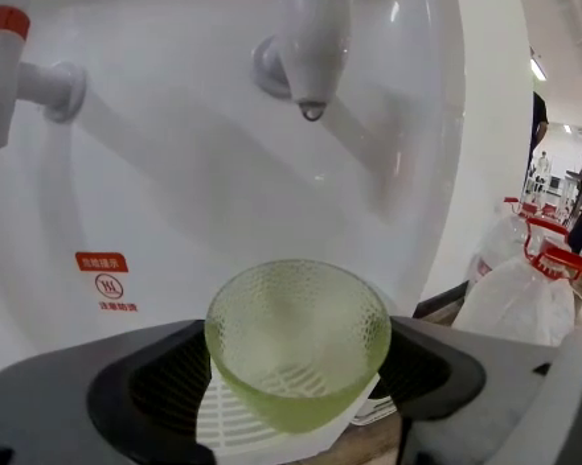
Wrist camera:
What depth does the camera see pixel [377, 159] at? About 10.3 centimeters.
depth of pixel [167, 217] Somewhere near 9.1 centimeters.
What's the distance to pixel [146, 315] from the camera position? The camera is 10.8 centimeters from pixel [146, 315].
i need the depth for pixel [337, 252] 12.3 centimeters.
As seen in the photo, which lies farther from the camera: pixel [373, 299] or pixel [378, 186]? Pixel [378, 186], I'd say.
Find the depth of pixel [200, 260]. About 10.4 centimeters from the camera.
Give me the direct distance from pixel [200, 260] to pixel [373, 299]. Looks like 9.1 centimeters.
